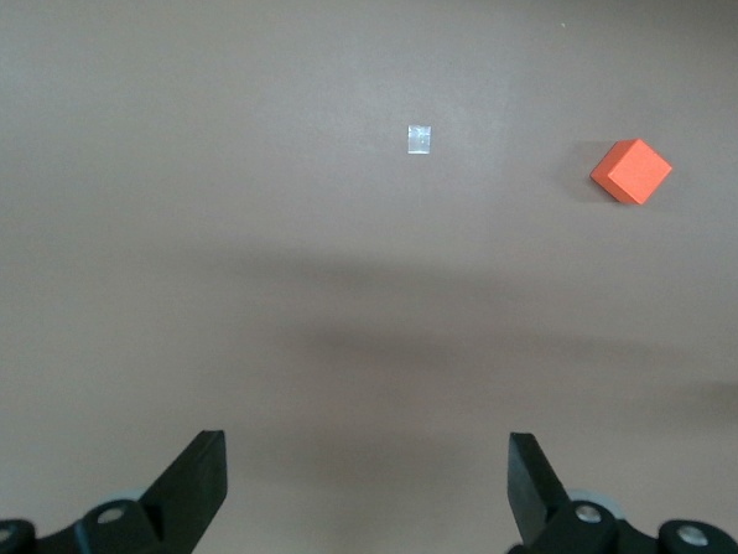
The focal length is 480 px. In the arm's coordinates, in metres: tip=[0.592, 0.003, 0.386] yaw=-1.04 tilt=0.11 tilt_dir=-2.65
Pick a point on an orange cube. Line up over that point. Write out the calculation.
Orange cube: pixel (633, 170)
Going straight down, the gripper lands at: (391, 249)
Gap right in the image ≈ 0.252 m
Gap up in the image ≈ 0.086 m
Image right, in the arm's axes = (cos(yaw), sin(yaw)) = (cos(-1.04), sin(-1.04)) = (0.506, -0.862)
Image up, in the arm's axes = (-sin(yaw), cos(yaw)) = (0.862, 0.506)
Move = gap right × image right + gap up × image up = 0.252 × (0.506, -0.862) + 0.086 × (0.862, 0.506) = (0.202, -0.174) m
New position = tip + move = (0.592, 0.003) + (0.202, -0.174) = (0.794, -0.171) m
Length of the move = √(0.202² + (-0.174)²) = 0.267 m
Lined up already (within 0.02 m)? 0.267 ≥ 0.02, so no
